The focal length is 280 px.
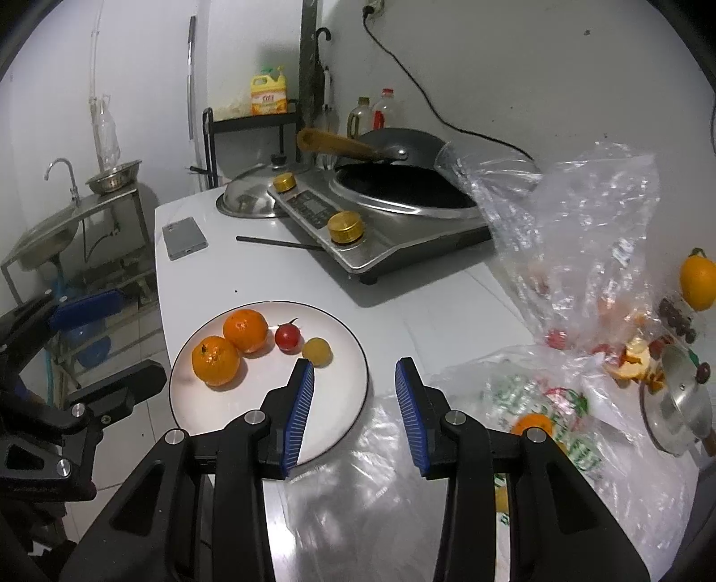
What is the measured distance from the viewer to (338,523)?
0.477ft

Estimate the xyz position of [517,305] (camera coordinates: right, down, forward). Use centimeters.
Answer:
(23.7, 1.8, 34.9)

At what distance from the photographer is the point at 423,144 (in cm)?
45.6

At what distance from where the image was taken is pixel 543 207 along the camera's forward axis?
0.809ft

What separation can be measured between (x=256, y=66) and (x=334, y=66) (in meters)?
0.332

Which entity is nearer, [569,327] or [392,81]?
[569,327]

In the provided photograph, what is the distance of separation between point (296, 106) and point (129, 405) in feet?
3.753

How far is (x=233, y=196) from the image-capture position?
0.587 metres

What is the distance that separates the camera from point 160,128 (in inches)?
38.01

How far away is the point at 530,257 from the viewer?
1.062 ft

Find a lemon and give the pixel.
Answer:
(698,280)

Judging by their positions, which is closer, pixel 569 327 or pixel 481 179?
pixel 569 327

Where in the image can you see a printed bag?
(551, 417)

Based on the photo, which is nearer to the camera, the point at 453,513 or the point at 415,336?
the point at 453,513

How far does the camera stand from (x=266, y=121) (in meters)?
0.841

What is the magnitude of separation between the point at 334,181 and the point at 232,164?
0.889 m

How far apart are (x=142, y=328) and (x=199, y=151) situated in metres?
0.997

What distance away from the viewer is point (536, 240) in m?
0.299

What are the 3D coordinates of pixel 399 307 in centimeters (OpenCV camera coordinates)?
(5.6, 1.8, 33.7)
